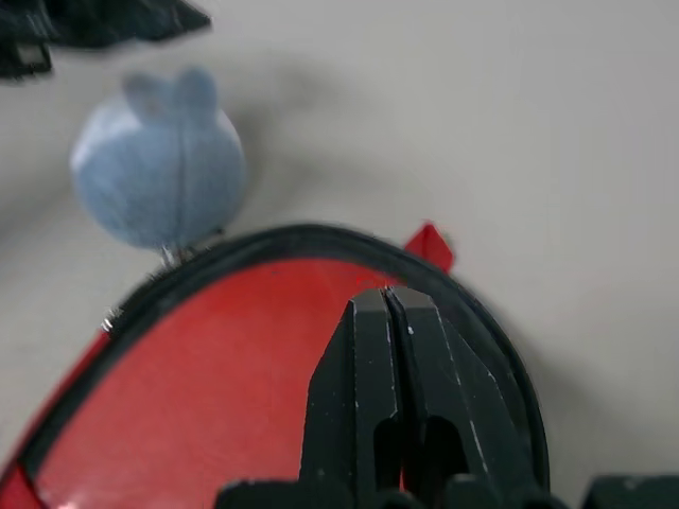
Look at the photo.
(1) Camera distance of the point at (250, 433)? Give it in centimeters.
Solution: 16.1 cm.
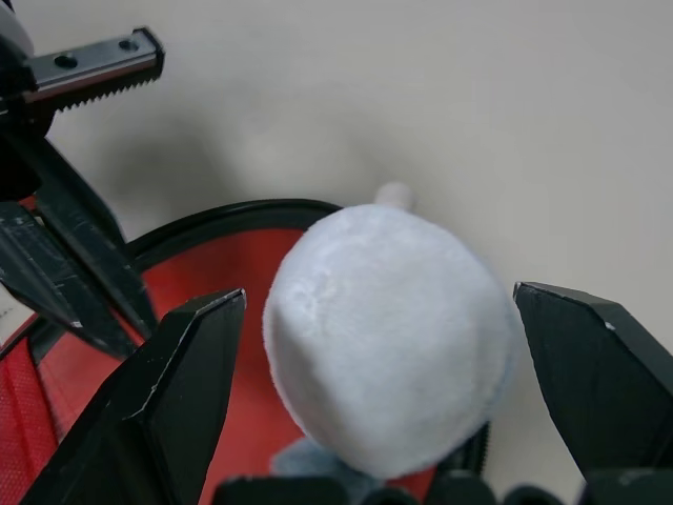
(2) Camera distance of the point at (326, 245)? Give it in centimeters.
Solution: 11.5 cm.
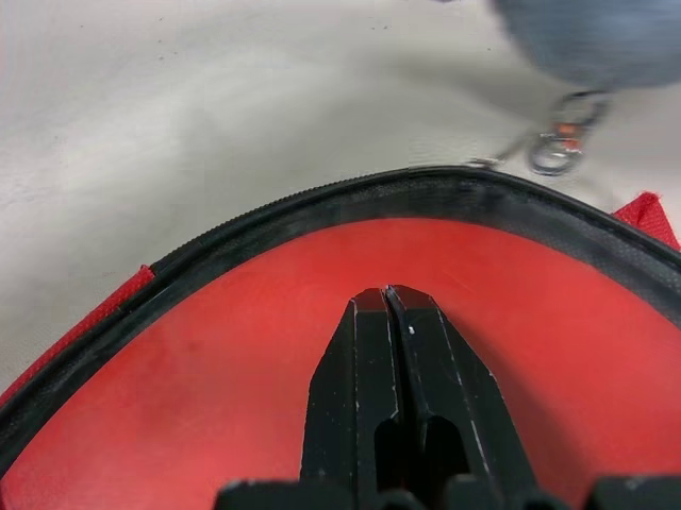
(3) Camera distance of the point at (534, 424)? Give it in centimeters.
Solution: 9.2 cm.
